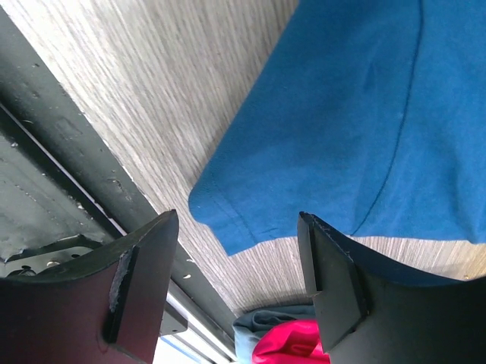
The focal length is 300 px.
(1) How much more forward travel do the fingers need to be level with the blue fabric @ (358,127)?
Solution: Close to 34mm.
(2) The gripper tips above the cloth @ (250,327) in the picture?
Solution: Yes.
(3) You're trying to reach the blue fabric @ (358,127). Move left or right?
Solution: The blue fabric @ (358,127)? right.
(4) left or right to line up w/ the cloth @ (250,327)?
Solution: It's right for the cloth @ (250,327).
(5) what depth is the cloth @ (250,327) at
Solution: Somewhere near 331mm.
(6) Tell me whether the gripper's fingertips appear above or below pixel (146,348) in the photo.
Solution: In the photo, the gripper's fingertips are above pixel (146,348).
